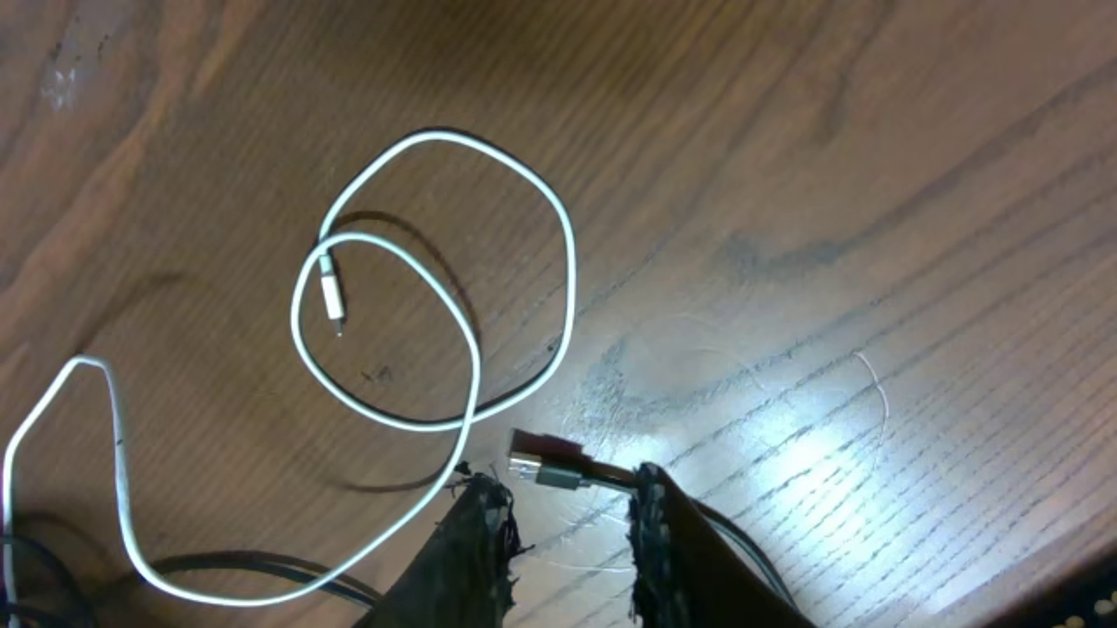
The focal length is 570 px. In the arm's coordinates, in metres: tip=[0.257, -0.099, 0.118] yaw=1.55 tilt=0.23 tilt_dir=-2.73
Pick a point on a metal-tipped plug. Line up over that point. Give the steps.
Metal-tipped plug: at (545, 463)
Where the gripper would land: (588, 330)
Error right in the picture: about -0.017 m
Error up in the picture: about -0.056 m
Picture right, in the arm's axes = (cos(yaw), sin(yaw)) = (cos(1.55), sin(1.55)) = (0.021, 1.000)
Picture up, in the arm's axes = (-sin(yaw), cos(yaw)) = (-1.000, 0.021)
Move = error right * picture right + error up * picture up = -0.017 * (0.021, 1.000) + (-0.056) * (-1.000, 0.021) = (0.056, -0.018) m
Goal = tip + move = (0.257, -0.099) + (0.056, -0.018) = (0.313, -0.117) m
Distance to move = sqrt(0.056^2 + (-0.018)^2) = 0.059 m
Lined up to begin with (within 0.02 m)? 0.059 >= 0.02, so no
